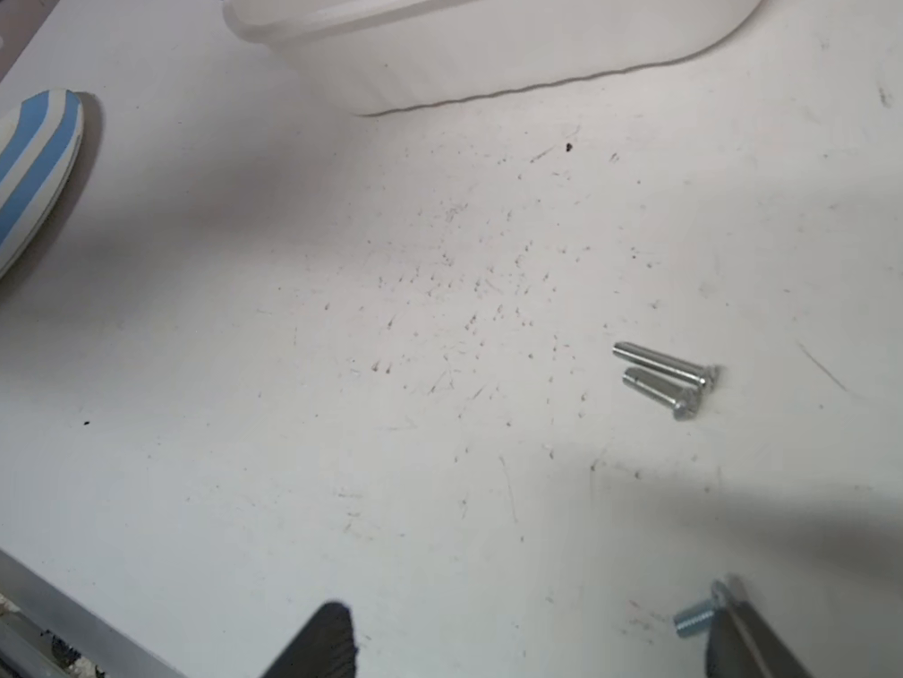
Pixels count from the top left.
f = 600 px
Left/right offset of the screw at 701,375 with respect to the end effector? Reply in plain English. Just about 5.0 cm to the right.
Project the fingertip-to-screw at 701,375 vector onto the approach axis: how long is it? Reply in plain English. The screw at 701,375: 8.7 cm.
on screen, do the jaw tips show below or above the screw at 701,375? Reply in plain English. In the image, the jaw tips are below the screw at 701,375.
